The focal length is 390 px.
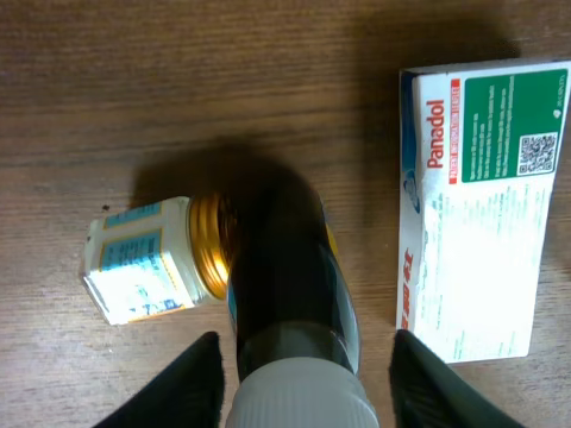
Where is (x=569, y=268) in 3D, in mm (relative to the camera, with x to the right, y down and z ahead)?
(135, 26, 173)

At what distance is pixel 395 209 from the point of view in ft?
0.54

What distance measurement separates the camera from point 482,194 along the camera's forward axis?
12.9 centimetres

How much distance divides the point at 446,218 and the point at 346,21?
0.08m

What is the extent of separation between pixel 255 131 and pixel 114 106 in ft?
0.17

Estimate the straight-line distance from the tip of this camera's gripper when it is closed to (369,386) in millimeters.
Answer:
127

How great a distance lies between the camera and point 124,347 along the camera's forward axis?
19.1 centimetres

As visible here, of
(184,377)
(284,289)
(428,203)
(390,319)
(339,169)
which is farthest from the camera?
(390,319)

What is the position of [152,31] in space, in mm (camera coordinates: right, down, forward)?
(-47, -64, 139)

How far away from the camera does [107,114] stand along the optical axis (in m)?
0.15

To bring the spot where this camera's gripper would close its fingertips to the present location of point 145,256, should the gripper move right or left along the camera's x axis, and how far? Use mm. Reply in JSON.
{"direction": "left", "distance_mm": 50}

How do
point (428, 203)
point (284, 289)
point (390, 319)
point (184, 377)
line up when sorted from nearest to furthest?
point (184, 377) < point (284, 289) < point (428, 203) < point (390, 319)

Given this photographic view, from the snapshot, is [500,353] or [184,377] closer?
[184,377]

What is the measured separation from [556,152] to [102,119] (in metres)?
0.16

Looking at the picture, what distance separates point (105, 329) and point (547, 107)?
204 mm

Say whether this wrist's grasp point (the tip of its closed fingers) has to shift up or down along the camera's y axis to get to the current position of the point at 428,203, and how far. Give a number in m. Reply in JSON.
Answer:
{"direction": "up", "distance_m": 0.037}

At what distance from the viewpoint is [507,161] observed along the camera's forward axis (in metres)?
0.12

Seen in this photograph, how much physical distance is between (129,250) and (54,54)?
7.6 cm

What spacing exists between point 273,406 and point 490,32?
0.14m

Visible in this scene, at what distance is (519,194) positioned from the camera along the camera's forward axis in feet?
0.42

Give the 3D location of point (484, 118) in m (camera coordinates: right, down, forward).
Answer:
(0.064, -0.031, 0.119)

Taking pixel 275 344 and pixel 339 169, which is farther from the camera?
pixel 339 169

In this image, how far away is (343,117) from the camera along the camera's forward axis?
0.489 ft

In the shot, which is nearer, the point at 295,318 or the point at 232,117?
the point at 295,318

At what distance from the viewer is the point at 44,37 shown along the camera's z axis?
0.14m

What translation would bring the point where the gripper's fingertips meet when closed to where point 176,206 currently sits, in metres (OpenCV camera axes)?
(-0.042, -0.037, 0.041)

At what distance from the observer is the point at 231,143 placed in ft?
0.50
